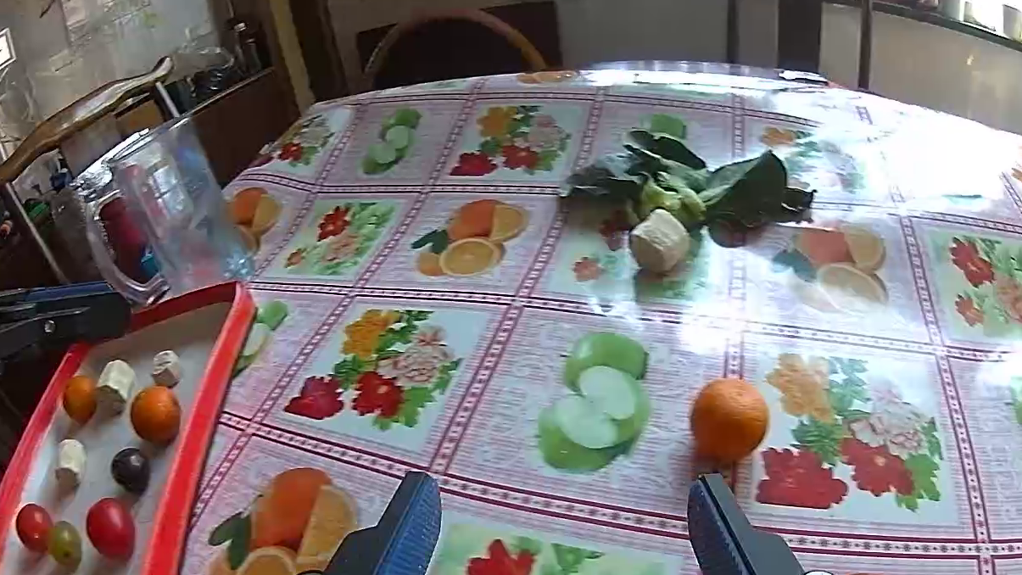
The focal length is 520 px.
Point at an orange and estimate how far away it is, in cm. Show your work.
Position in the image: (728, 416)
Opposite edges: (729, 378), (729, 461)
Size in pixels = 461 − 378 = 83 px
Actual size ≈ 3.5 cm
Distance = focal length × actual size / size in pixels = 520 × 3.5 / 83 = 21.9 cm
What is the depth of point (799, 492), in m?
0.198
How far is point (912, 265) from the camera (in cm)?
28.3
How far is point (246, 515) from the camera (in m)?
0.215
